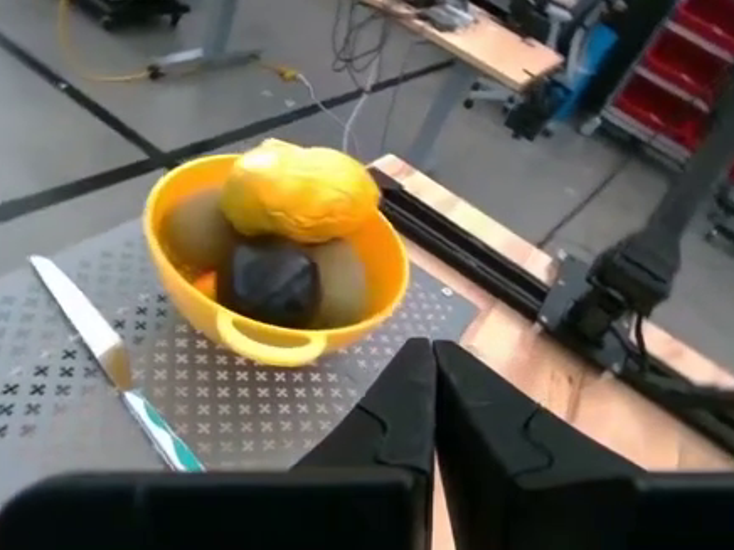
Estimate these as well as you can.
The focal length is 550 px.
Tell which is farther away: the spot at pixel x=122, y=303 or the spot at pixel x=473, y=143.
spot at pixel x=473, y=143

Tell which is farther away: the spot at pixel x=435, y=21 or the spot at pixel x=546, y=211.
spot at pixel x=546, y=211

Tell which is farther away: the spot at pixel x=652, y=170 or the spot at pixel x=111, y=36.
spot at pixel x=652, y=170

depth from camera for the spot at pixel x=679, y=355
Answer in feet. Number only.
2.6

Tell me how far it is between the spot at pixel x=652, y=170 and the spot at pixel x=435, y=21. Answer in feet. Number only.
9.9

